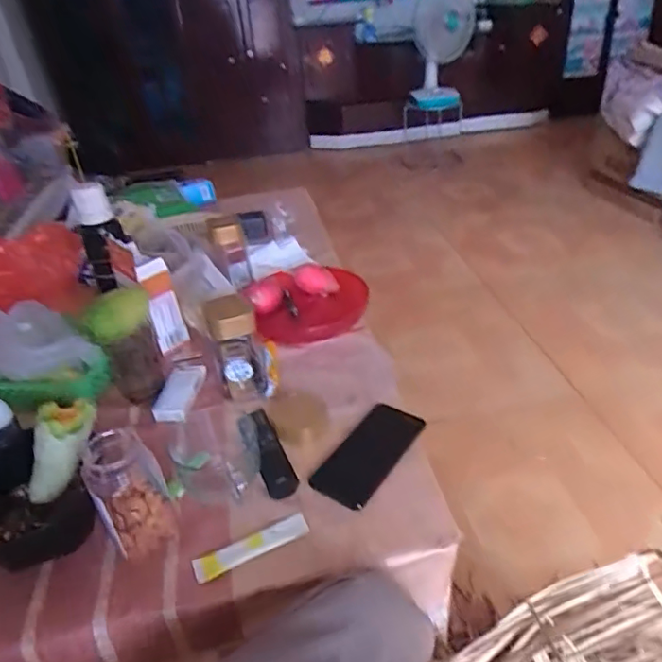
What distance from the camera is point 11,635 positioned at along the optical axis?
1.695 feet

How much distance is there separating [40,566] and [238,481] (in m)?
0.231

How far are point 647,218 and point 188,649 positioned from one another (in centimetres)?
207.4

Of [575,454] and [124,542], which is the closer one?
[124,542]

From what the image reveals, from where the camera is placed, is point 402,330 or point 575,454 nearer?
point 575,454

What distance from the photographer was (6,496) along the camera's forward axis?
0.598 metres

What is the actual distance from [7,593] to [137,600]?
0.500 feet

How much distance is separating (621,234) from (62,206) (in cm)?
196.8

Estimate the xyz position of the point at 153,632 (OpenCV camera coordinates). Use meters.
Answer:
(-0.179, 0.304, 0.540)

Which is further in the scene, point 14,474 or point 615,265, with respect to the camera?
point 615,265

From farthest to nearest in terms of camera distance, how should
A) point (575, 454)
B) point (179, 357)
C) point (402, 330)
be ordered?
point (402, 330)
point (575, 454)
point (179, 357)

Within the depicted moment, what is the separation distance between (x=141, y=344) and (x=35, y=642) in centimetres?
36.3

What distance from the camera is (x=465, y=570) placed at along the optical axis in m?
0.970

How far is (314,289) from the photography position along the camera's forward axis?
3.203ft

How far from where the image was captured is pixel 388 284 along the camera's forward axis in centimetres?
184.1

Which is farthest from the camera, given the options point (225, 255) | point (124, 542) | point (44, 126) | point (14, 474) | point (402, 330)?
point (44, 126)

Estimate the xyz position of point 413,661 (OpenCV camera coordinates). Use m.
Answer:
(0.069, 0.275, 0.445)

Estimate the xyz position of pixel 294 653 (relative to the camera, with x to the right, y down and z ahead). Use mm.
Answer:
(-29, 260, 430)

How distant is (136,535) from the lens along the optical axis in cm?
55.3

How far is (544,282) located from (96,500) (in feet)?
5.670

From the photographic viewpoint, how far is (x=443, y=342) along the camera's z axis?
158.2 centimetres

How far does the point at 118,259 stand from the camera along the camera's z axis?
0.811m

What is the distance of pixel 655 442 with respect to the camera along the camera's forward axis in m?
1.229
